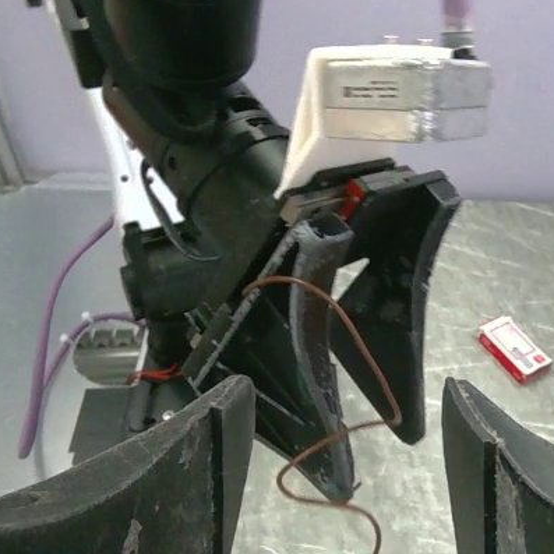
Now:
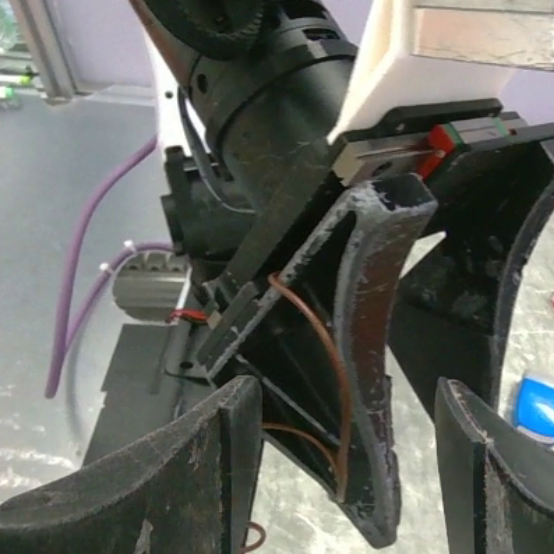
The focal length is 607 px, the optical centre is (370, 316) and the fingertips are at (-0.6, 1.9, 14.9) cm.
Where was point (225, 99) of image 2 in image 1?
[192, 174]
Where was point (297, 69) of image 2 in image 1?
[245, 148]
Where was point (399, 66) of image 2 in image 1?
[320, 143]
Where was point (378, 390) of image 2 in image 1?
[326, 374]
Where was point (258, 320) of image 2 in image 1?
[233, 331]
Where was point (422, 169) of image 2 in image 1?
[343, 211]
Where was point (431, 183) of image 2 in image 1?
[351, 220]
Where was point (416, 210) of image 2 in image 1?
[338, 237]
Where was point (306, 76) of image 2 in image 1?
[252, 152]
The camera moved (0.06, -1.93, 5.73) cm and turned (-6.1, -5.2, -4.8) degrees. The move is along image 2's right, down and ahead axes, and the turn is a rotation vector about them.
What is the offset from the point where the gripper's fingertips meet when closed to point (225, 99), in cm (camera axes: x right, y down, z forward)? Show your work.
Match in image 1: (192, 174)
Lens distortion: small
Without the rotation = (192, 174) rotated by (6.1, 5.2, 4.8) degrees = (261, 95)
Parallax in x = 261 − 225 = 36 px
Pixels from centre = 261 − 370 = -109 px
Depth = (focal length × move right − pixels from centre × move ahead) ÷ parallax = (607 × 0.06 − (-109) × 5.73) ÷ 36 = (36.42 − (-624.57)) ÷ 36 = 660.99 ÷ 36 = 18.4 cm
Right of the camera = (x − centre x) × depth ÷ focal length = (225 − 370) × 18.4 ÷ 607 = -4.4 cm
Down from the camera = (y − centre y) × depth ÷ focal length = (99 − 316) × 18.4 ÷ 607 = -6.6 cm
Offset = (right, down, depth) − fingertips = (-4.4, -6.6, 18.4) − (-0.6, 1.9, 14.9) = (-3.8, -8.5, 3.5) cm
Between the fingers? no
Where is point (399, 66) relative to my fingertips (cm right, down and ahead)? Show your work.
Match in image 1: (320, 143)
Lens distortion: too large to triangulate
Depth by eye ≈ 13.1 cm
Right of the camera = (x − centre x) × depth ÷ focal length = (399 − 370) × 13.1 ÷ 607 = 0.6 cm
Down from the camera = (y − centre y) × depth ÷ focal length = (66 − 316) × 13.1 ÷ 607 = -5.4 cm
Offset = (right, down, depth) − fingertips = (0.6, -5.4, 13.1) − (-0.6, 1.9, 14.9) = (1.2, -7.3, -1.8) cm
Between the fingers? no
